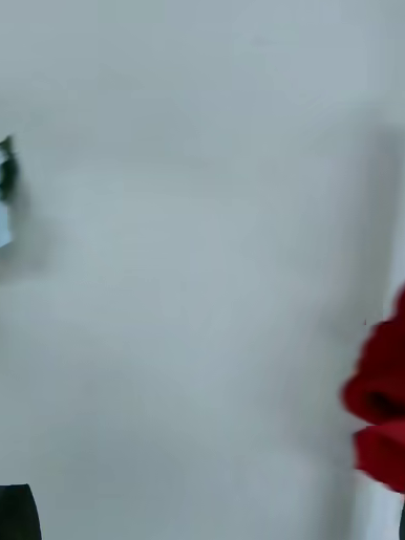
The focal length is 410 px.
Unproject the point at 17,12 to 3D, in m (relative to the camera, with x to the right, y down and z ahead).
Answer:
(-0.134, -0.187, 0.310)

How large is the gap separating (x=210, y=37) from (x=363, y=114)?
0.349 ft

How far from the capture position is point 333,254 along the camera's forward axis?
0.783 feet

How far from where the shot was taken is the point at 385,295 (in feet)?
0.753

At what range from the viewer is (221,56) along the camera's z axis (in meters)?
0.258

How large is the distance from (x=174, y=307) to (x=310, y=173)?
11.9 centimetres

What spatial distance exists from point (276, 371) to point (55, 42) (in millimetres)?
273

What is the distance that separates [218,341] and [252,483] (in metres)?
0.095

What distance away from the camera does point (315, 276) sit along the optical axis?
24.2cm

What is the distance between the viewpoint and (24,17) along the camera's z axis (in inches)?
12.12

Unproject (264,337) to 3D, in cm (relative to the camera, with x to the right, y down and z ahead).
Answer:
(3.9, 4.2, 25.3)

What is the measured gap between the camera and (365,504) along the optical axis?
9.22 inches

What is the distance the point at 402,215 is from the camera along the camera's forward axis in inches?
8.89

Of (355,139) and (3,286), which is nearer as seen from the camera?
(355,139)

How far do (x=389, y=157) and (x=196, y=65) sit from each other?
0.428 ft

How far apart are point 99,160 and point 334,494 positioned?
265 mm

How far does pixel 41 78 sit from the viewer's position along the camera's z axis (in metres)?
0.304

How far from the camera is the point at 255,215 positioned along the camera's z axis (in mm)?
254

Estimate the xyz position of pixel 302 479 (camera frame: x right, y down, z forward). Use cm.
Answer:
(6.2, 13.0, 24.7)
